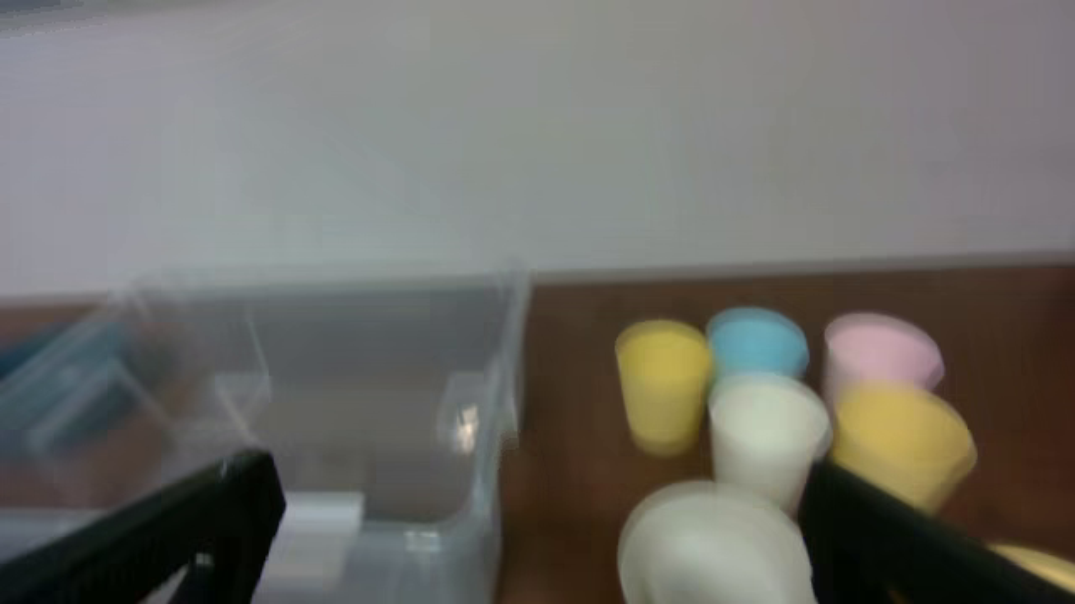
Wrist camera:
1. Which side edge, right or left, could the container at (353, 374) reach only after the longer sideways trip? Format: JSON
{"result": "right"}
2. Is the horizontal gap from the blue cup at (756, 338) to the left edge bigger than half the image width? Format: JSON
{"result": "yes"}
3. Suppose the yellow cup at (662, 349) is dragged straight away from the pink cup at (882, 351). Which way does it move in the camera's view, left or right? Format: JSON
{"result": "left"}
